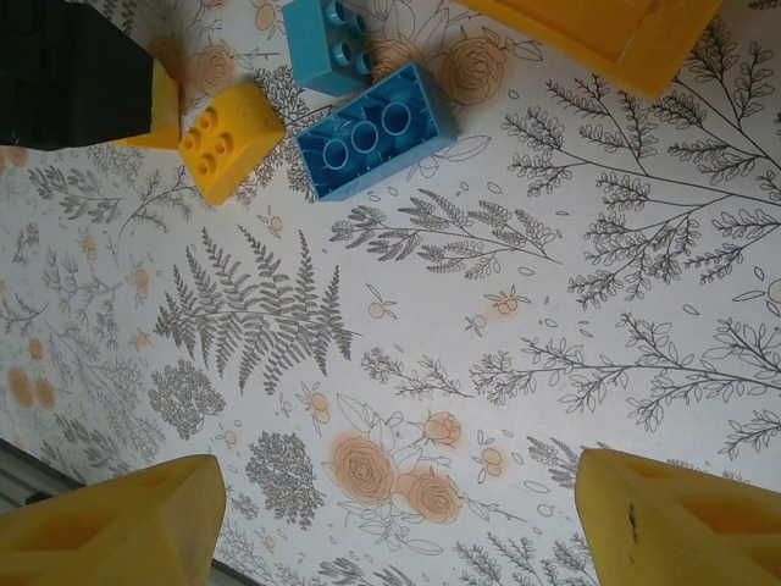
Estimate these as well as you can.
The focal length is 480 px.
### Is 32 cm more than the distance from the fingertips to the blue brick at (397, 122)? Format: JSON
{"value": true}

